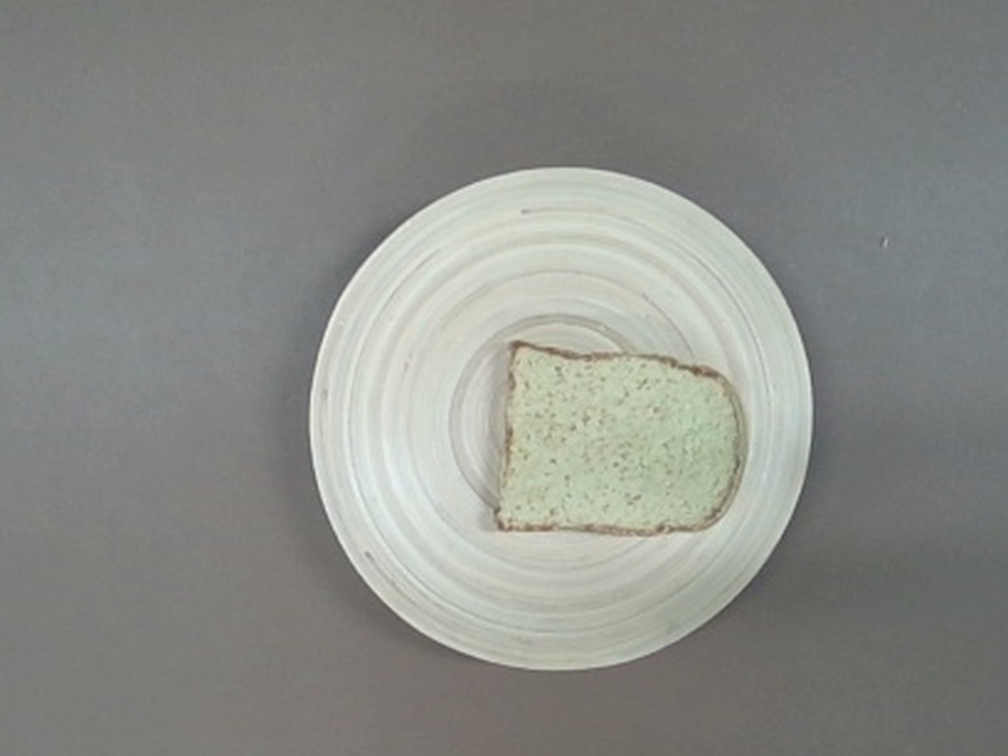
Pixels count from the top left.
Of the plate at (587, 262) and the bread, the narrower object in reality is the bread.
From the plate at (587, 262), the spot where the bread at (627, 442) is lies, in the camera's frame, 2.4 cm right, 10.8 cm down and 0.2 cm forward.
